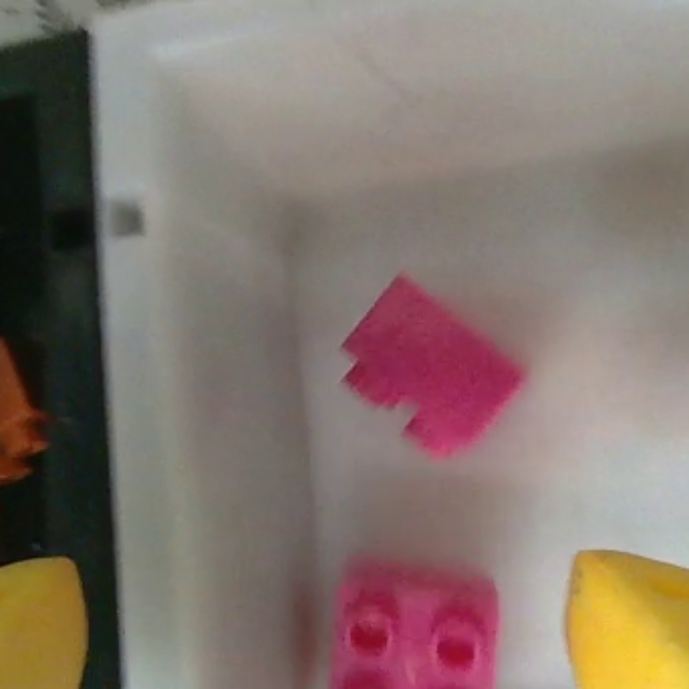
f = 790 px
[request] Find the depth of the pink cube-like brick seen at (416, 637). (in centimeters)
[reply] 14.4
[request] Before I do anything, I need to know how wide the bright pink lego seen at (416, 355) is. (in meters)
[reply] 0.019
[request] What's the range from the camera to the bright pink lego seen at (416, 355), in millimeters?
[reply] 154
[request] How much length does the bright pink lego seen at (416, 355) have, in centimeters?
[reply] 3.1
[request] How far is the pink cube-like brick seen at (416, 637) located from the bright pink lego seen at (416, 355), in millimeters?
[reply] 52
